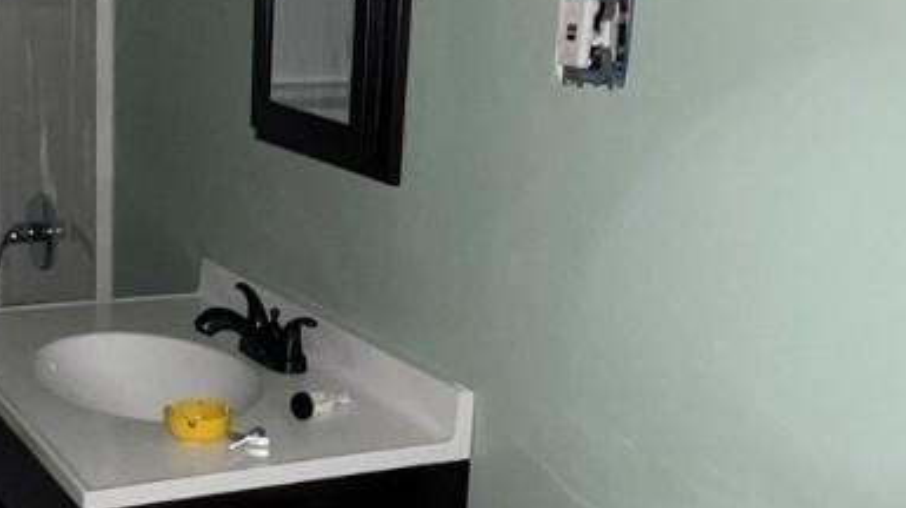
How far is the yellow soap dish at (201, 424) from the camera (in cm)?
164.0
